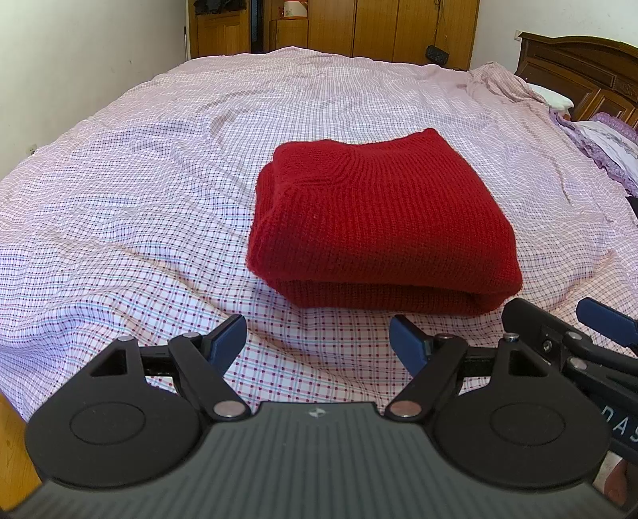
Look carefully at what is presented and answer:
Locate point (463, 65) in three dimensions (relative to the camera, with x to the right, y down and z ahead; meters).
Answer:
(1.412, -1.878, 2.249)

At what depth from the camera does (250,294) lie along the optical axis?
0.23m

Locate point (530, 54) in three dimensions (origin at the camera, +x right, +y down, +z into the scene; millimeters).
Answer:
(1488, -1426, 1327)

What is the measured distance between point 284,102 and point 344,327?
2.135 feet

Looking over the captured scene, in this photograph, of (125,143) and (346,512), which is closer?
(346,512)

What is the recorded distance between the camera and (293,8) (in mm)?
2157

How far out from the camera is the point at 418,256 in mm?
187

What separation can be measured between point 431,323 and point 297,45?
3054 millimetres

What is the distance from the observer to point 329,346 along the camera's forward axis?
20.6 centimetres

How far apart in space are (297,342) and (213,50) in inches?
138.40

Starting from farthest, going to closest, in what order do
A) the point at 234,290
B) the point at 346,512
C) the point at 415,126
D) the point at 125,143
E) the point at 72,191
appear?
1. the point at 415,126
2. the point at 125,143
3. the point at 72,191
4. the point at 234,290
5. the point at 346,512

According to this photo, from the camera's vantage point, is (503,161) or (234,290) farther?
(503,161)

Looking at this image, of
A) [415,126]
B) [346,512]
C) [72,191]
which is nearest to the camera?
[346,512]

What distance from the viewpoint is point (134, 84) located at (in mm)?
1876

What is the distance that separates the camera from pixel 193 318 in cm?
19.5

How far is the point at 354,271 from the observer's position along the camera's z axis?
0.631 feet

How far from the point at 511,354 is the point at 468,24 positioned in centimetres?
323.0

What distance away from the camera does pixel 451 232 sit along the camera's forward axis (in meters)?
0.19

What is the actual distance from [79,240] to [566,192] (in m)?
0.80

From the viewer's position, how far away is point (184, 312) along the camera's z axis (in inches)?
7.70

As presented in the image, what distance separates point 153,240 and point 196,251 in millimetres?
55

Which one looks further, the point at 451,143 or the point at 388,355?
the point at 451,143

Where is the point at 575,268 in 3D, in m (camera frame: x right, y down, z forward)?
(0.296, 0.013, 0.252)
